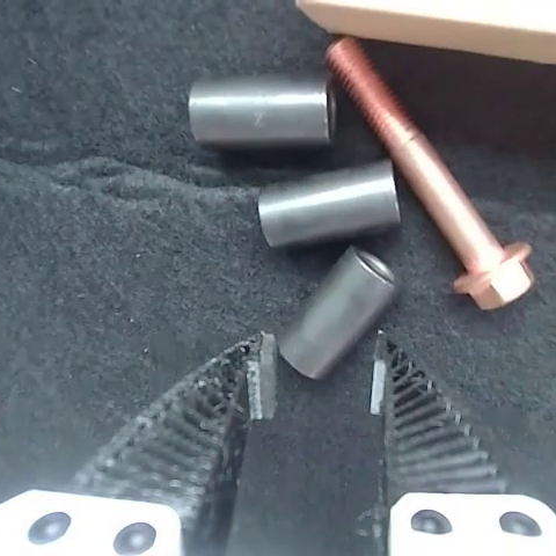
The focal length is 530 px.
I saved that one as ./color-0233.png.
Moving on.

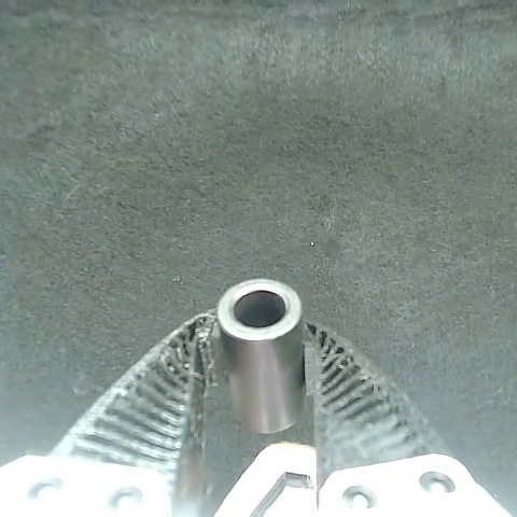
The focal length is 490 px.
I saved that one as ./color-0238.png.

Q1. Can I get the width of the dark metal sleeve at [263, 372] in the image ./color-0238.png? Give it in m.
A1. 0.019

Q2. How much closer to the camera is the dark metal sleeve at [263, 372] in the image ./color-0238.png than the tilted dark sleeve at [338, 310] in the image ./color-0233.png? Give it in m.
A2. 0.024

